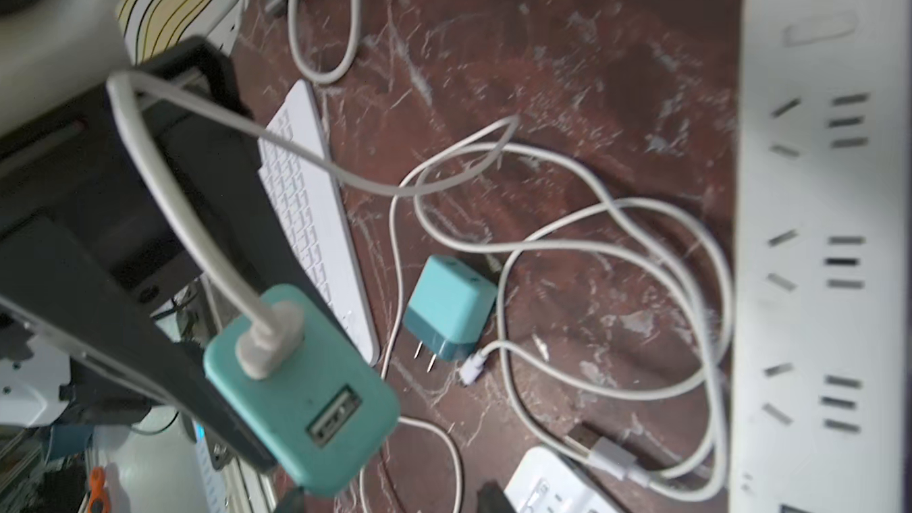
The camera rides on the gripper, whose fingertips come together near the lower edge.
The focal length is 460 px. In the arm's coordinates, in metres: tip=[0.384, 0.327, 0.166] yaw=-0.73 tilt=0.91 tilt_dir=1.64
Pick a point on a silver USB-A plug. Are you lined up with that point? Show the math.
Silver USB-A plug: pixel (611, 452)
Where the gripper would land, going straight down: (625, 400)
Offset right in the picture ≈ -0.005 m
Offset up in the picture ≈ -0.021 m
Picture right, in the arm's axes = (cos(yaw), sin(yaw)) = (cos(-0.73), sin(-0.73)) = (0.745, -0.667)
Picture up, in the arm's axes = (-sin(yaw), cos(yaw)) = (0.667, 0.745)
Move = offset right × picture right + offset up × picture up = -0.005 × (0.745, -0.667) + (-0.021) × (0.667, 0.745) = (-0.018, -0.012) m
Target = tip + move = (0.384, 0.327) + (-0.018, -0.012) = (0.366, 0.315) m
Length of the move = √((-0.018)² + (-0.012)²) = 0.022 m
Lined up (within 0.02 m)? 0.022 ≥ 0.02, so no
